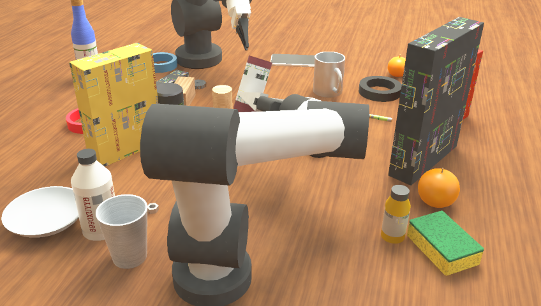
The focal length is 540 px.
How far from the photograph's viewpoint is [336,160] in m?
1.189

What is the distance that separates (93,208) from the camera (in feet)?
3.028

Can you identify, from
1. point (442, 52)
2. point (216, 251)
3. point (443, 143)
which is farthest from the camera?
point (443, 143)

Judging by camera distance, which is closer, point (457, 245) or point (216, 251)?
point (216, 251)

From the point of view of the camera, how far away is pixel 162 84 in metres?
1.224

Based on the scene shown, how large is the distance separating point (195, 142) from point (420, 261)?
48.5 centimetres

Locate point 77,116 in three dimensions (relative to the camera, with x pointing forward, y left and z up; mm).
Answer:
(1330, 471, 88)

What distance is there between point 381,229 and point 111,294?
47.0 centimetres

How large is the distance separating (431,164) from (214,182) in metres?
0.637

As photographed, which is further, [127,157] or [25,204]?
[127,157]

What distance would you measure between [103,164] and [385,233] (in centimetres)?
60.1

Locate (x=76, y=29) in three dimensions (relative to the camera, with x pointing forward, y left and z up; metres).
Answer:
(1.428, 0.509, 0.325)

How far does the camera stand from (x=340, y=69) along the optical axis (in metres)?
1.417

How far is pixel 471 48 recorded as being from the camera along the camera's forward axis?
42.70 inches

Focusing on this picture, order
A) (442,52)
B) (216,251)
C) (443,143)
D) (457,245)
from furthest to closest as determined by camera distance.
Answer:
(443,143) → (442,52) → (457,245) → (216,251)

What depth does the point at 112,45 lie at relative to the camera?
5.756 feet

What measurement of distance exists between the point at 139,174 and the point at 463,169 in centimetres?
68.6

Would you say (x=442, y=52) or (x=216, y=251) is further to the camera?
(x=442, y=52)

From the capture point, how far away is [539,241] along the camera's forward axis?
38.12 inches

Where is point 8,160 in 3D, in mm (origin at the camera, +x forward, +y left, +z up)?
(1175, 565, -17)

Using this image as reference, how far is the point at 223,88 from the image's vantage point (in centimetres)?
134.0

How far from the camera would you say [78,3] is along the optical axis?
1.401 m

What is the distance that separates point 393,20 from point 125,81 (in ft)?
3.934
